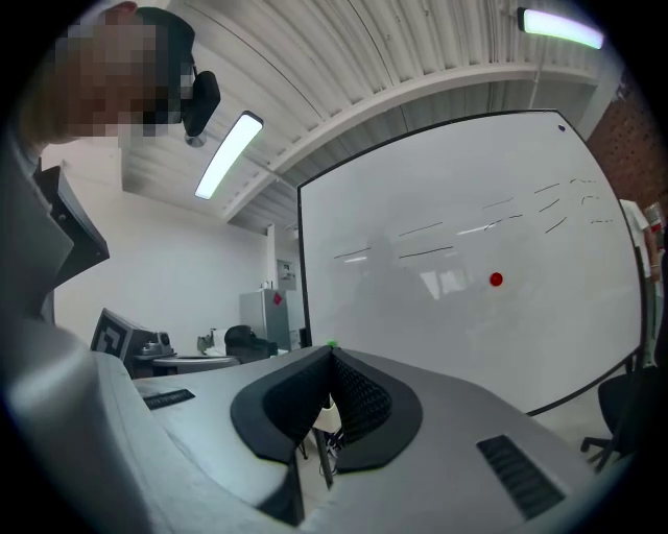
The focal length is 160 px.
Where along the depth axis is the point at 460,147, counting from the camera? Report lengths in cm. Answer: 37.4 centimetres
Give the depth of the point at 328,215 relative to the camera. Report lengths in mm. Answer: 599 millimetres
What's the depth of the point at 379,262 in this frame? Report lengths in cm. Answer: 47.1 centimetres
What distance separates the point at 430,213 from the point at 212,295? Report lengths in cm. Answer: 301.6 centimetres
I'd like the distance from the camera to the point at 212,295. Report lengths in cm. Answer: 223.1 centimetres
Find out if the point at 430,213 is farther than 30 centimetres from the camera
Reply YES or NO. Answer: YES
